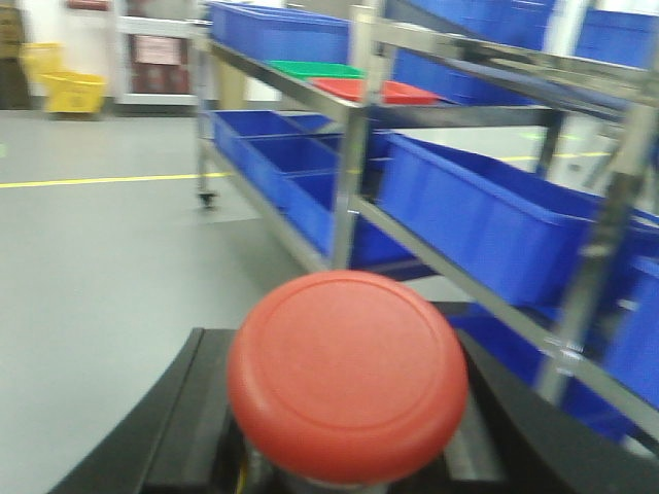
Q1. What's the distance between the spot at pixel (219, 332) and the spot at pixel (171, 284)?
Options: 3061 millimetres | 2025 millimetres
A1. 2025 millimetres

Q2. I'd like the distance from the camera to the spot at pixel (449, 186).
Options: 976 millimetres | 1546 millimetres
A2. 976 millimetres

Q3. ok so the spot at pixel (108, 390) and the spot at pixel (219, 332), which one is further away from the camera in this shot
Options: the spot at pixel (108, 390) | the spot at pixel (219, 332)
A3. the spot at pixel (108, 390)

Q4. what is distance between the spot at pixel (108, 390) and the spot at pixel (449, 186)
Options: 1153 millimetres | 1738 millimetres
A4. 1153 millimetres

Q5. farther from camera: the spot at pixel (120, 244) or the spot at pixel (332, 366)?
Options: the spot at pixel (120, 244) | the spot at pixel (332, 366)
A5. the spot at pixel (120, 244)

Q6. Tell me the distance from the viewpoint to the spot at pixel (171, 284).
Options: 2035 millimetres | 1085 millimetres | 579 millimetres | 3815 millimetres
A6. 2035 millimetres

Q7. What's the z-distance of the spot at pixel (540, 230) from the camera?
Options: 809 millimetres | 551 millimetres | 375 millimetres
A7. 809 millimetres

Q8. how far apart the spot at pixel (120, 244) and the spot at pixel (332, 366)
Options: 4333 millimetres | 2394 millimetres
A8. 2394 millimetres

